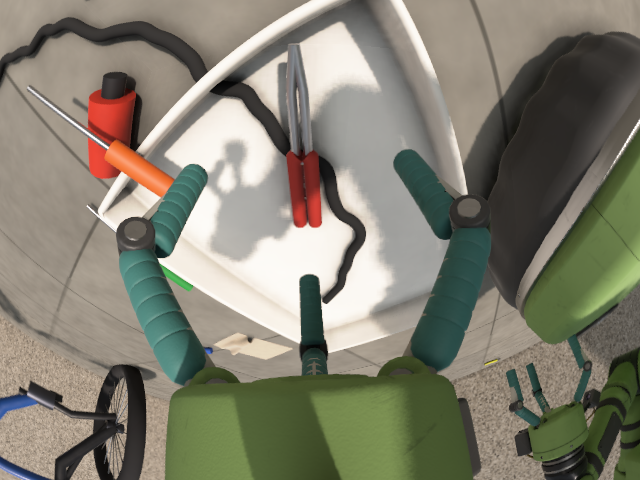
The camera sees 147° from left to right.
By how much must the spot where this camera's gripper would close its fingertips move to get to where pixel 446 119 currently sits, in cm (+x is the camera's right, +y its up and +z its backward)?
(11.9, 9.0, -5.1)

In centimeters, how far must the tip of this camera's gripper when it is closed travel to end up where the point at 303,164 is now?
13.0

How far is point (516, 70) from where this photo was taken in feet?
0.617

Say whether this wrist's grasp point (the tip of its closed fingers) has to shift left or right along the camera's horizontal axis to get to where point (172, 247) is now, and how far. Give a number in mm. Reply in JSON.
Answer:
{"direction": "left", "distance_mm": 42}

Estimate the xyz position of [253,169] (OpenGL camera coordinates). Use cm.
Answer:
(-7.7, 8.2, -27.6)

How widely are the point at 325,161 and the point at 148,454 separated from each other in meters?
3.649

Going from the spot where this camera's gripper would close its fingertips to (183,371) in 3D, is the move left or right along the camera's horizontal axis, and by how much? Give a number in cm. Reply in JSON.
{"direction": "left", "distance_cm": 2.5}

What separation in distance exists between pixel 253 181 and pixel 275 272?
0.593 ft

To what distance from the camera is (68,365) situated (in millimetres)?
1446

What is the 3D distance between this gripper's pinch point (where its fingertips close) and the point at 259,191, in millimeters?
188

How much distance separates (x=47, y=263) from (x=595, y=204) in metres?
1.035

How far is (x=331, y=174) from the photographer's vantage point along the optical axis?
272mm

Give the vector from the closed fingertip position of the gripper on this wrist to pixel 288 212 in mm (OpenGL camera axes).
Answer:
(-33, 22, -197)

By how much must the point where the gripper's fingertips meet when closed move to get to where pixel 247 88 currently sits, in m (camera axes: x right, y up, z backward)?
(-0.059, 0.127, -0.068)

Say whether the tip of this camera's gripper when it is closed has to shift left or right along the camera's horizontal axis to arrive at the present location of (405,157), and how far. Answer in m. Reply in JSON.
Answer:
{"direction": "right", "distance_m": 0.046}

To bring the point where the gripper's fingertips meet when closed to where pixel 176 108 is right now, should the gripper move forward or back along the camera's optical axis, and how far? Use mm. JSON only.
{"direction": "forward", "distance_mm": 30}

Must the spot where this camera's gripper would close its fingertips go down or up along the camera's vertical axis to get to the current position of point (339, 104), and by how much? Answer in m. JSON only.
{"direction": "up", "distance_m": 0.123}

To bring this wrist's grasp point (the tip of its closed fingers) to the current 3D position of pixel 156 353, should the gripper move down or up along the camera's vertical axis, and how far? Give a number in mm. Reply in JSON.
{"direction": "down", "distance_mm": 44}

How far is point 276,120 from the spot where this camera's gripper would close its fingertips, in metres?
0.146

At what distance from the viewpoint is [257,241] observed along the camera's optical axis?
1.185ft
